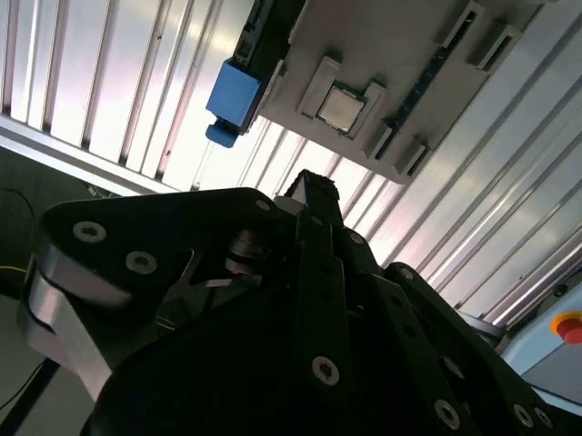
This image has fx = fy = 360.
Question: Tell me: point [157, 68] or point [24, 184], which is nearer the camera? Format: JSON
Answer: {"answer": "point [157, 68]"}

Question: Tell me: point [525, 16] or point [232, 340], which is nearer the camera? Format: JSON
Answer: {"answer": "point [232, 340]"}

Question: Tell me: point [342, 47] or point [460, 423], which is nearer the camera? Format: JSON
Answer: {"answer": "point [460, 423]"}

Question: Camera distance of point [525, 33] in centimetres? Format: JSON
Answer: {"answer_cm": 30.4}

